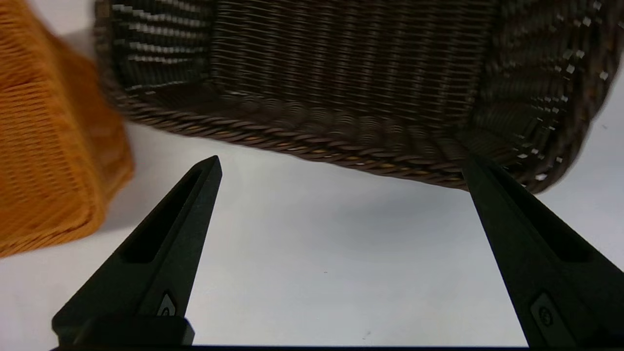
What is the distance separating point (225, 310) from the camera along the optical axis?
1.194 feet

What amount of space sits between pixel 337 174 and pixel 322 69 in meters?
0.10

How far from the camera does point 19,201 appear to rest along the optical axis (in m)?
0.36

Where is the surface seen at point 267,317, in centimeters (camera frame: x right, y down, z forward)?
(-5.1, 16.0, 35.5)

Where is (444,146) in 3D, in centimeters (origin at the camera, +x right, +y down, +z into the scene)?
(9.8, -2.2, 23.4)

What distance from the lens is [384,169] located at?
0.21 metres

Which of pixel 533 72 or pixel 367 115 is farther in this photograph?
pixel 367 115

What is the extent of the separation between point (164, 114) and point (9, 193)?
0.29m

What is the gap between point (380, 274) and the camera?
0.32 meters

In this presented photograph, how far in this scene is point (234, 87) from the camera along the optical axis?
1.011 feet

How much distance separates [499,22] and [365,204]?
193mm

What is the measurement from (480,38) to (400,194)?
0.15m

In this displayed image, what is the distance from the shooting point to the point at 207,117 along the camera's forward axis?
22.5 centimetres

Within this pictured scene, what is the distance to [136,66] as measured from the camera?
24.8 centimetres

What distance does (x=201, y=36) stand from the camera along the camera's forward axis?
29.3cm

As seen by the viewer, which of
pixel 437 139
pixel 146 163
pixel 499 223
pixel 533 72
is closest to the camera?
pixel 499 223

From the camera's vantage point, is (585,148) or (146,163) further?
(146,163)

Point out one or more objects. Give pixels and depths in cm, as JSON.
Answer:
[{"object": "orange-tan basket", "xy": [48, 160], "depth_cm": 35.8}]
